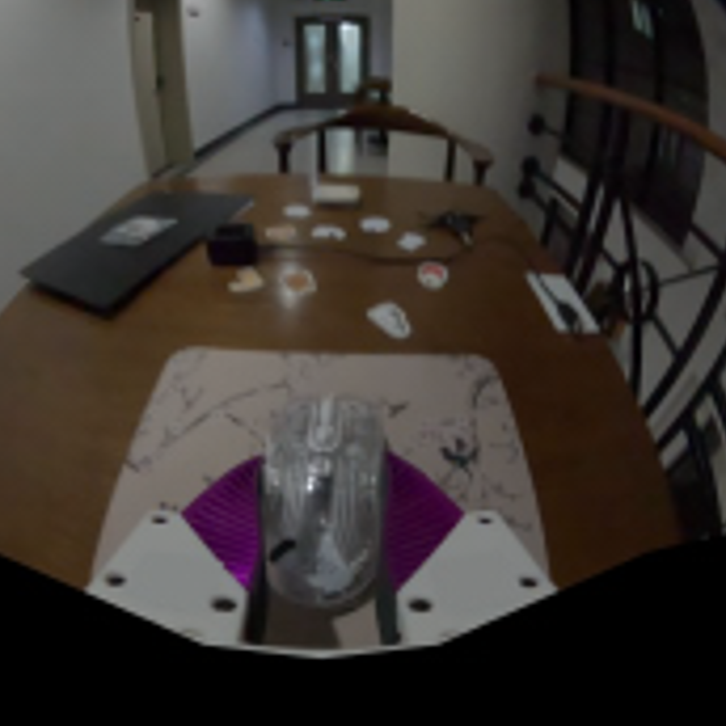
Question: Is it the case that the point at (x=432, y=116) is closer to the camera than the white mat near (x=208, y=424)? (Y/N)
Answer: N

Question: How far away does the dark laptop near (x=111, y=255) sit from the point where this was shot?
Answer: The depth is 0.368 m.

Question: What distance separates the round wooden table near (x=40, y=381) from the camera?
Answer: The camera is 0.235 m from the round wooden table near (x=40, y=381).

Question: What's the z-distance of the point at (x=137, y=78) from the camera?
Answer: The point at (x=137, y=78) sits about 1.974 m away.

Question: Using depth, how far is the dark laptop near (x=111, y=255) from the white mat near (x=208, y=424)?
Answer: They're about 0.302 m apart.

